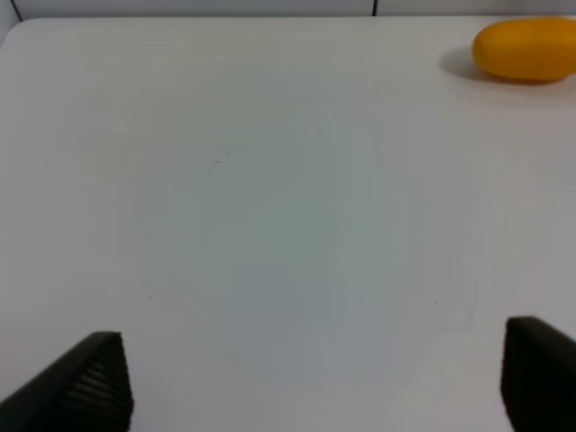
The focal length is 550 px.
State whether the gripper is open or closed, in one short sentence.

The gripper is open.

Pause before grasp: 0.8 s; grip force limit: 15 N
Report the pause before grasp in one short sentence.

The pause before grasp is 0.8 s.

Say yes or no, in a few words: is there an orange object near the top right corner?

Yes, there is.

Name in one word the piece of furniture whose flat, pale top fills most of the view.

Table

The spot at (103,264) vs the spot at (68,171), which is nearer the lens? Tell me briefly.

I'd say the spot at (103,264).

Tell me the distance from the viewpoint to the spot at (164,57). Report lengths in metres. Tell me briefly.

0.591 m from the camera.

